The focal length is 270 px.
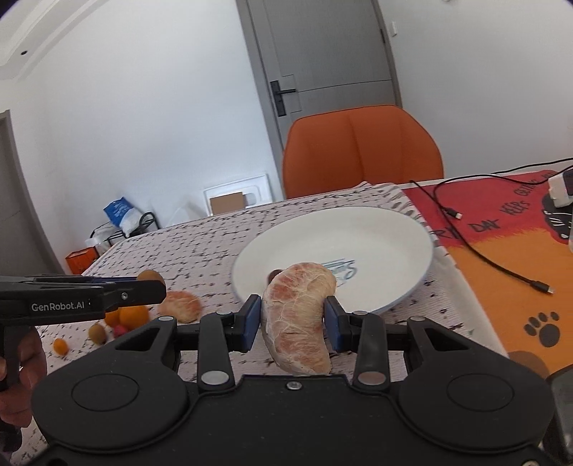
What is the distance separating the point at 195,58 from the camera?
1.393 meters

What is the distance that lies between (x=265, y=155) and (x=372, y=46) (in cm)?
103.1

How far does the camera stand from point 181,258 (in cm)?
40.7

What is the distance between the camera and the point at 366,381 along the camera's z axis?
0.182 ft

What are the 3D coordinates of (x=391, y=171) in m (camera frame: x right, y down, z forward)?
(0.295, -0.197, 0.759)

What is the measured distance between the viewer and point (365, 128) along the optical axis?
2.480 ft

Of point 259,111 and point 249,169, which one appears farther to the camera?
point 249,169

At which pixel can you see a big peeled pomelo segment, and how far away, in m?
(299, 319), 0.125 m

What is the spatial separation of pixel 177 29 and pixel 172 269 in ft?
5.964

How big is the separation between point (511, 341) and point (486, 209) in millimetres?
262

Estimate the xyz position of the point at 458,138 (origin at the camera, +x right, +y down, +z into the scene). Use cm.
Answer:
(72.3, -43.2, 96.0)

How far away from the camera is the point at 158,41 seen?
4.299ft

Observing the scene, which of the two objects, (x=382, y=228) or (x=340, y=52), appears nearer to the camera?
(x=382, y=228)

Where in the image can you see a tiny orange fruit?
(60, 346)

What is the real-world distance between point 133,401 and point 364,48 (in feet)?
6.051

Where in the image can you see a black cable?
(477, 253)

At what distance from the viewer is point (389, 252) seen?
0.283 metres

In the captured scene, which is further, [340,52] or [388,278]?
[340,52]

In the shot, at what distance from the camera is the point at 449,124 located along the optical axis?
39.43 inches

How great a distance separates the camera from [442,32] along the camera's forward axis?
28.84 inches
